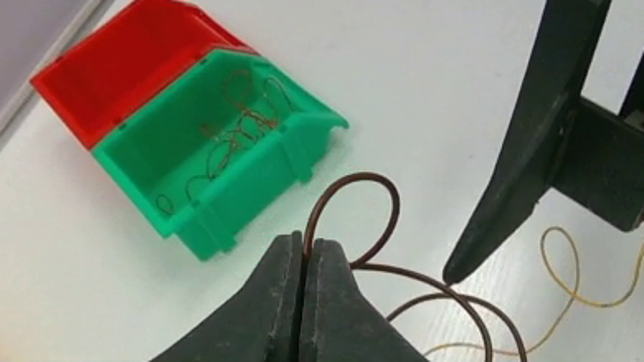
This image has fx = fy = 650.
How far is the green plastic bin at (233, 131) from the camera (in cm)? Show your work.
True size ≈ 13.1 cm
Opposite edges: (170, 85), (272, 199)
Size in pixels = √((272 - 170)² + (199 - 85)²) = 153 px
Distance from the camera = focal length × true size / size in pixels = 650 × 13.1 / 153 = 55.7 cm
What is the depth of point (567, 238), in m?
0.500
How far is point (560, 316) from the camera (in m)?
0.470
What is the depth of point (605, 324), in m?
0.461
